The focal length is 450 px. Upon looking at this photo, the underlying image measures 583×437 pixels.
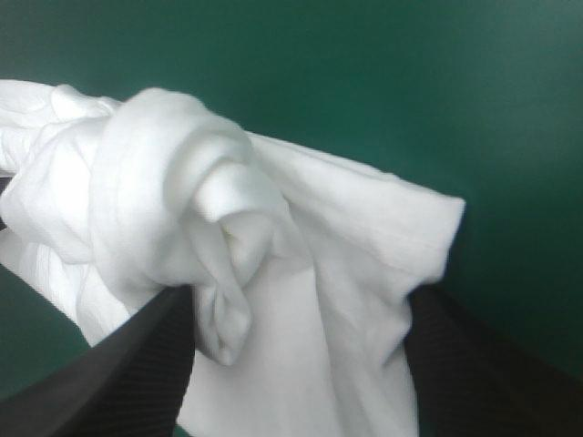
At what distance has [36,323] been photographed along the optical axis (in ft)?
0.93

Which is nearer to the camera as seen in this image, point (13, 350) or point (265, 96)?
point (265, 96)

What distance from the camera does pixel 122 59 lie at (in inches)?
6.63

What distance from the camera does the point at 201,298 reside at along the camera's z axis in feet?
0.39

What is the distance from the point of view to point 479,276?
0.348ft

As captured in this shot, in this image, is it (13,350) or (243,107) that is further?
(13,350)

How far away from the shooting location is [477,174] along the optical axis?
3.96 inches

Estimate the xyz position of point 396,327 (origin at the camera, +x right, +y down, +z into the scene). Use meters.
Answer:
(0.028, 0.034, 0.118)

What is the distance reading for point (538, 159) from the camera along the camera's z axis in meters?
0.09

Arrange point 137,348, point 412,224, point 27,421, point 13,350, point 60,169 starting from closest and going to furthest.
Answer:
point 27,421, point 137,348, point 412,224, point 60,169, point 13,350

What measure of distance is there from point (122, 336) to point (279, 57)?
0.08 meters

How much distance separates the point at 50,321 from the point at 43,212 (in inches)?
6.16

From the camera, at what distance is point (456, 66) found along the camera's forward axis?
9.8 cm

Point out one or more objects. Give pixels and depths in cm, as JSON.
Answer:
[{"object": "teal-green cover", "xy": [410, 91], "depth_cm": 10.6}, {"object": "short sleeve", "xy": [401, 219], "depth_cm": 11.0}]

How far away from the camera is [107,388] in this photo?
7.3 centimetres

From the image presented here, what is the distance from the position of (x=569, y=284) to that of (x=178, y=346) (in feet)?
0.29

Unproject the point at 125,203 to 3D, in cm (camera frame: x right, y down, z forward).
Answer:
(-4.0, 0.1, 10.9)

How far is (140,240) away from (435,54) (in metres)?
0.08
